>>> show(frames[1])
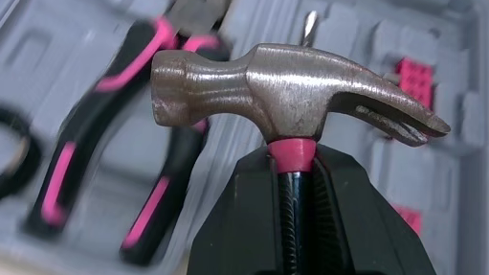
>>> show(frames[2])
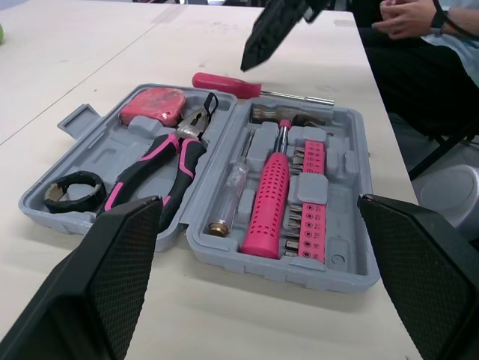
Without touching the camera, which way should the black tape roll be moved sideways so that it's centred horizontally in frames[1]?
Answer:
right
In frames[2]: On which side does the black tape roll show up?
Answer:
left
